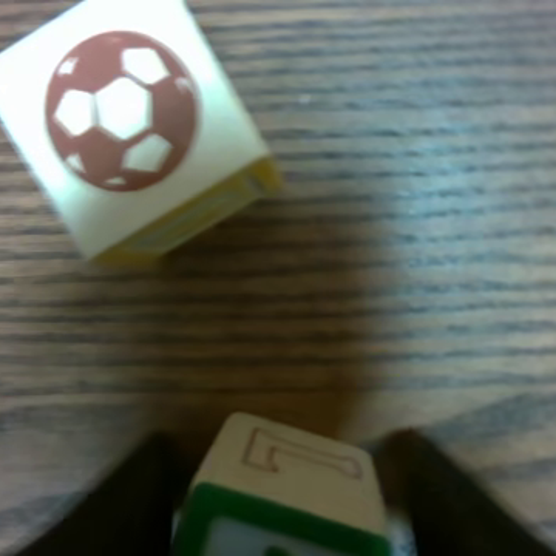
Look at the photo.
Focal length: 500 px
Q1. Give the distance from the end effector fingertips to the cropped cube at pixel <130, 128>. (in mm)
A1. 66

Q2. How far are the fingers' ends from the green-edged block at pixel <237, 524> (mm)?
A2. 30

